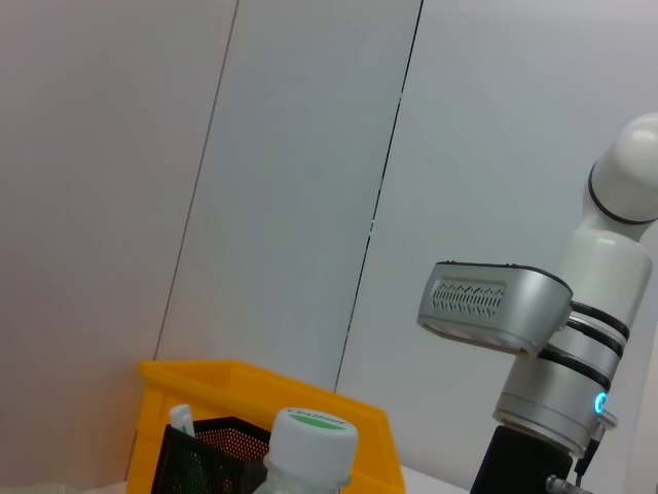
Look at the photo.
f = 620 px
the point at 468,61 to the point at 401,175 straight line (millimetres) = 191
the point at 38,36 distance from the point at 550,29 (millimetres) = 703
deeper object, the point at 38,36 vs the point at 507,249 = point at 507,249
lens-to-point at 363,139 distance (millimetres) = 892
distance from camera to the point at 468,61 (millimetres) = 928
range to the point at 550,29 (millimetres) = 887
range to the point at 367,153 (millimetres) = 910
